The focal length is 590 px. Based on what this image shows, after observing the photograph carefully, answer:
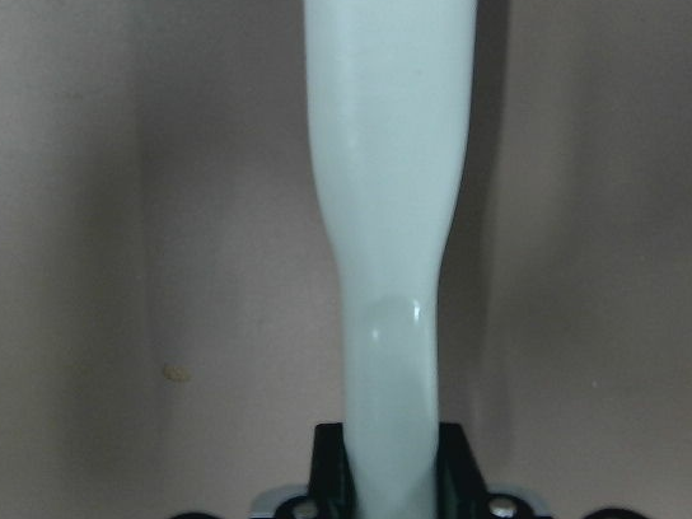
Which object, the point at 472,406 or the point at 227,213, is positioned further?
the point at 472,406

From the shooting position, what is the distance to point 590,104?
18.9cm

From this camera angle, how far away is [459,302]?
207mm

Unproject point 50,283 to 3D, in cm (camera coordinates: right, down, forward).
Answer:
(-10.2, 0.8, 20.5)

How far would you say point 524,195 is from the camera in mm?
197

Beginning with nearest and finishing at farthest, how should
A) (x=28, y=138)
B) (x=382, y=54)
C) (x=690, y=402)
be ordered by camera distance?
(x=382, y=54) < (x=28, y=138) < (x=690, y=402)

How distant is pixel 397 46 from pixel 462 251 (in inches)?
3.49

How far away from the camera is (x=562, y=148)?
192mm

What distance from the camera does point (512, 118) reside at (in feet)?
0.622

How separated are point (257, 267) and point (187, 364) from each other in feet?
0.148

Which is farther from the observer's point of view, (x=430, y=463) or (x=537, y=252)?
(x=537, y=252)

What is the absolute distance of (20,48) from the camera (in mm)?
183

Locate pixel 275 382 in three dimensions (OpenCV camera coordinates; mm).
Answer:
(-26, 45, 216)

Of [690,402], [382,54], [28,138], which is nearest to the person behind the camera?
[382,54]

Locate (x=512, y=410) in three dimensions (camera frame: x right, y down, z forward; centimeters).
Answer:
(6.2, 5.6, 22.0)

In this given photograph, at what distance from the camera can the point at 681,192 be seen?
0.197 meters

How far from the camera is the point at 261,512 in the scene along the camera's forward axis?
4.42 inches

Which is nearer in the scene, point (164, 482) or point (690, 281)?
point (690, 281)

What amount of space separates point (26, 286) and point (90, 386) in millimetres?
42

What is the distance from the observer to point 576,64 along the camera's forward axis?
0.185 meters

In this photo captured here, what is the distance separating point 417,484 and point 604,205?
12.1 centimetres

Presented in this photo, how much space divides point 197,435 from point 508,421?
0.116m

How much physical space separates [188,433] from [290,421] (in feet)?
0.126
